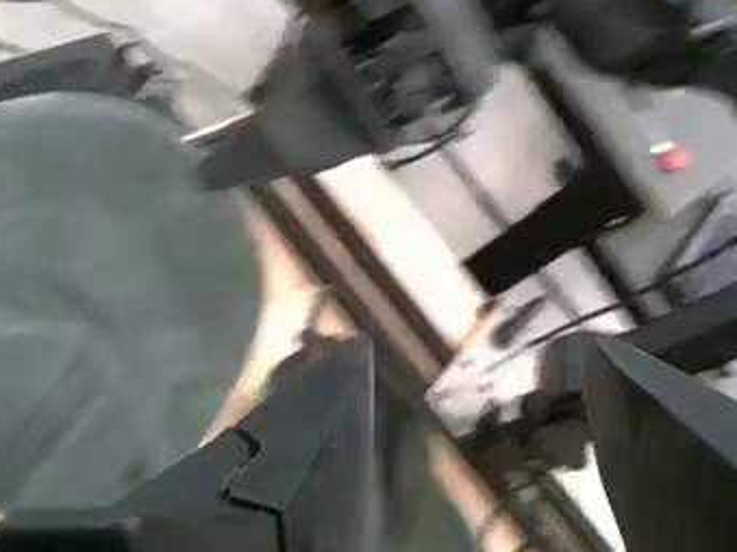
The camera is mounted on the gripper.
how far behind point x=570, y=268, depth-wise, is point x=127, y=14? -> About 34.5 inches.
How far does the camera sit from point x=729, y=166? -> About 41.0 inches.
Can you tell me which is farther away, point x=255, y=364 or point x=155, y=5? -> Point x=155, y=5.
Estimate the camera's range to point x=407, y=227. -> About 29.3 inches.
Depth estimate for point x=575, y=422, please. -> About 22.4 inches.
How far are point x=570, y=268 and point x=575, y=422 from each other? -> About 17.4 inches.
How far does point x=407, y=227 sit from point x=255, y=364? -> About 10.1 inches.
